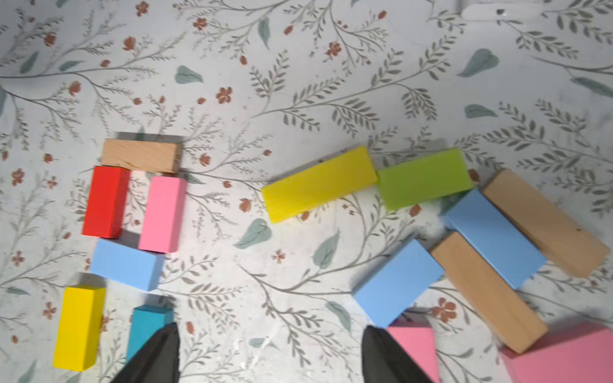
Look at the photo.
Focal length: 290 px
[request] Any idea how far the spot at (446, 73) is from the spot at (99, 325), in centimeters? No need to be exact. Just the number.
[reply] 36
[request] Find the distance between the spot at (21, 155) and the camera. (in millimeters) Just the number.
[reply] 276
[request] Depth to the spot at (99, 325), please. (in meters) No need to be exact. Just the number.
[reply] 0.24
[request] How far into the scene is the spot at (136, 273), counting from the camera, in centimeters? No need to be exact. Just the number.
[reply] 23
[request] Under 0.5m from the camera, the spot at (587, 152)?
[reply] yes
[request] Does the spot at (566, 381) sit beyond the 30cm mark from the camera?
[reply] no
